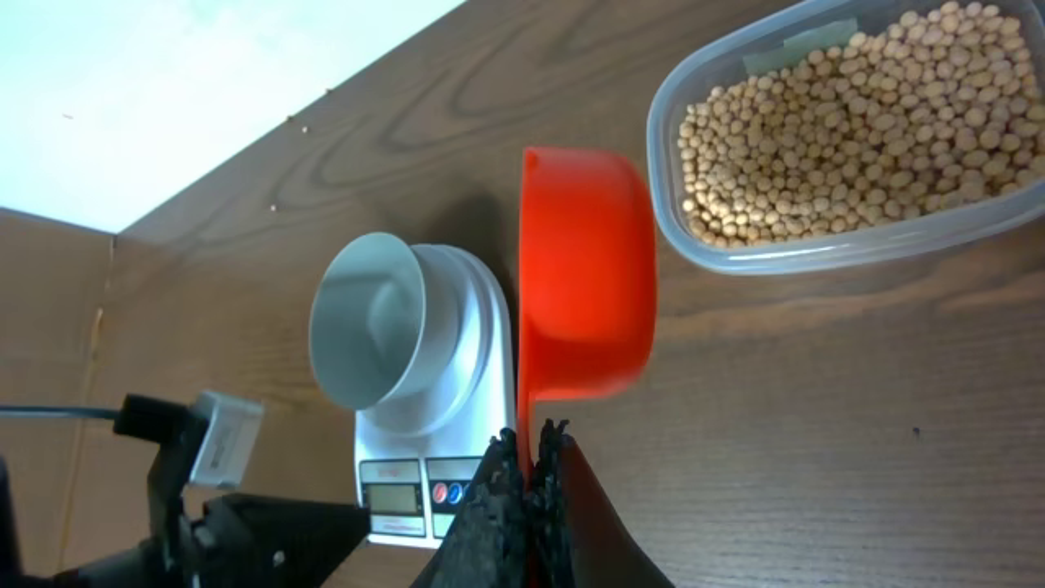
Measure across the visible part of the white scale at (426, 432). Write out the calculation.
Actual span ≈ 21.8 cm
Opposite edges: (393, 545), (486, 266)
Span in the image = √((486 − 393)² + (545 − 266)²) = 294 px
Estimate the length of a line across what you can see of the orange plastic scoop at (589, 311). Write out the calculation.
Actual span ≈ 2.6 cm
Opposite edges: (520, 310), (656, 312)
Span in the image = √((656 − 520)² + (312 − 310)²) = 136 px
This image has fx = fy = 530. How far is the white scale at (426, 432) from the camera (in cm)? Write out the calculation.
Distance = focal length × actual span / span in the image = 530 × 21.8 / 294 = 39.3 cm
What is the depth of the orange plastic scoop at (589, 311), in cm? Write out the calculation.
Distance = focal length × actual span / span in the image = 530 × 2.6 / 136 = 10.1 cm
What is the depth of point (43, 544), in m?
0.783
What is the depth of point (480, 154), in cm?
43.7
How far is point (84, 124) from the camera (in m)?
0.637
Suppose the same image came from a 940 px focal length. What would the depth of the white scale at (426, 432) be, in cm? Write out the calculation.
Distance = focal length × actual span / span in the image = 940 × 21.8 / 294 = 69.7 cm
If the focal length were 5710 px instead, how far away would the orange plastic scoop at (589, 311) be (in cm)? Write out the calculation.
Distance = focal length × actual span / span in the image = 5710 × 2.6 / 136 = 109.2 cm
